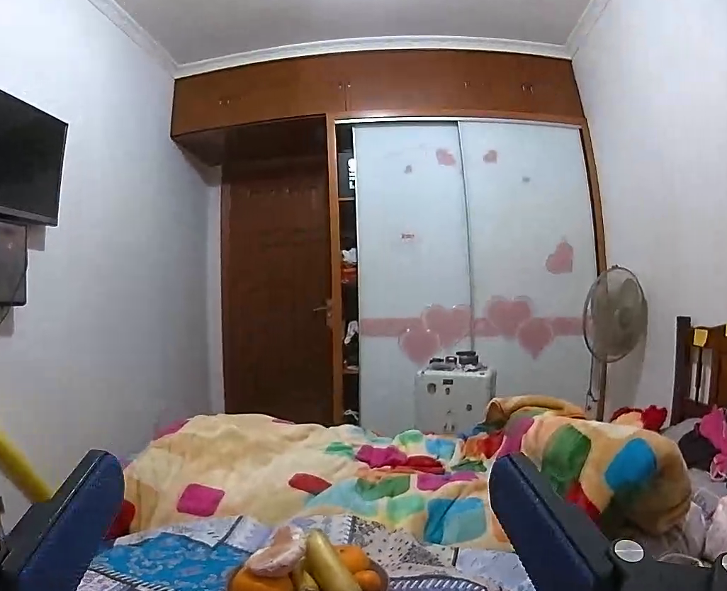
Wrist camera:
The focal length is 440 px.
Is the fan nearer the camera than pixel (380,362) is? Answer yes or no. Don't guess: give "not visible" if it isn't shown.
yes
How far from the camera would you say pixel (214,100) is? In feet, please. Round it. Just the number.
8
I want the one farther from the camera, pixel (616,432) or pixel (147,80).
pixel (147,80)
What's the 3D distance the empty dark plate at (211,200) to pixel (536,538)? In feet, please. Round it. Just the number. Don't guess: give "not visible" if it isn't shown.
not visible
